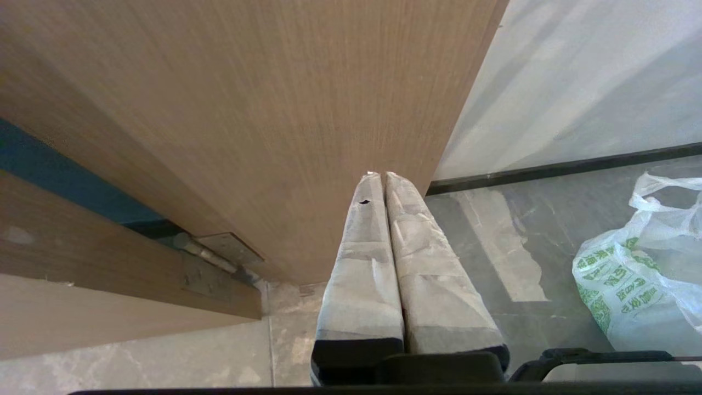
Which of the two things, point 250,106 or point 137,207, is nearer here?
point 250,106

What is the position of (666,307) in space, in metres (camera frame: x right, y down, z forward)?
(0.436, 0.147, 0.491)

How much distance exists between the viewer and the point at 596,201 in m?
0.749

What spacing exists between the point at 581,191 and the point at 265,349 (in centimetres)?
71.8

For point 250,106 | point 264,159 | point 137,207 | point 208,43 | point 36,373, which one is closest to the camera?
point 208,43

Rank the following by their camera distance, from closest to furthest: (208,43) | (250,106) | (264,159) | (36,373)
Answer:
(208,43) → (250,106) → (264,159) → (36,373)

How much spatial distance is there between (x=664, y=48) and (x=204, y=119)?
539mm

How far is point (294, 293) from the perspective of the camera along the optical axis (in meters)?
0.681

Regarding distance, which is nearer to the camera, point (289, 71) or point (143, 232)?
point (289, 71)

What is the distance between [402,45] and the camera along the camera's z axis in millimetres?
151

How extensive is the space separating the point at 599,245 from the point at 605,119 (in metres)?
0.211

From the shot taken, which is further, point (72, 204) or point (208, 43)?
point (72, 204)

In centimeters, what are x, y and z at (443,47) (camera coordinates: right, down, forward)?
(3.9, -6.7, 15.4)

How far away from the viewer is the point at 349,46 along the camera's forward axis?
14.8 centimetres

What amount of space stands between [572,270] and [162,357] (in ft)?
2.517

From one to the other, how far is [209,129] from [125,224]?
166 millimetres

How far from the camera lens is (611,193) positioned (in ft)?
2.474

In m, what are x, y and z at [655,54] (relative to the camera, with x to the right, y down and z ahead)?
(0.377, -0.183, 0.441)

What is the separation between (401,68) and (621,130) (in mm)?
663

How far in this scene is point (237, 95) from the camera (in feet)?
0.553

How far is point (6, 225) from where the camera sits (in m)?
0.193

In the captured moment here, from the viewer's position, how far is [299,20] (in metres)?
0.133

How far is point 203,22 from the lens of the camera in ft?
0.420
